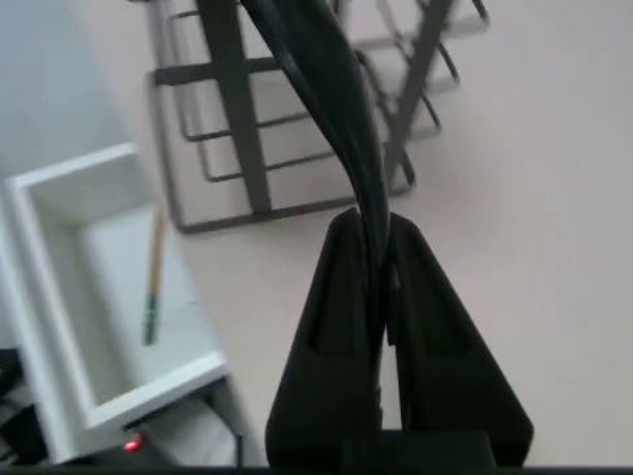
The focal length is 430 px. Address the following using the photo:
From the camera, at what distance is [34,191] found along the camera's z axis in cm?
57.4

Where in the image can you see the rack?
(240, 145)

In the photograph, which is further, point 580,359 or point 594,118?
point 594,118

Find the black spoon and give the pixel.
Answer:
[318,91]

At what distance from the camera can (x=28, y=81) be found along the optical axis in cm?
116.7

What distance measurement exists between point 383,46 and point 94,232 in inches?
21.94

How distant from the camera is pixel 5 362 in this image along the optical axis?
76.5 centimetres

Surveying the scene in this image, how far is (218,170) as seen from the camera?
0.277 m

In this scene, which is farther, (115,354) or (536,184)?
(115,354)

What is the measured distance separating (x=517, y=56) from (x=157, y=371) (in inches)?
23.49

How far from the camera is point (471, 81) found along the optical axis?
331mm

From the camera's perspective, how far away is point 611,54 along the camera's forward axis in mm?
365

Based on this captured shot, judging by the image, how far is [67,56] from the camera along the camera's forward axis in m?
1.187

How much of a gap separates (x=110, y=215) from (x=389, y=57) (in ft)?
1.776

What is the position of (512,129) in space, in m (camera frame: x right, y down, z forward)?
(0.151, -0.083, 0.321)

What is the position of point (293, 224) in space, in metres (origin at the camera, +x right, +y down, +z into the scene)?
(-0.014, -0.008, 0.270)

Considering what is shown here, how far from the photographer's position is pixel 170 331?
0.648 meters

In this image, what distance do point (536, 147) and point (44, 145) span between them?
1173 mm

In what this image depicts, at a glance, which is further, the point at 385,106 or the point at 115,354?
the point at 115,354
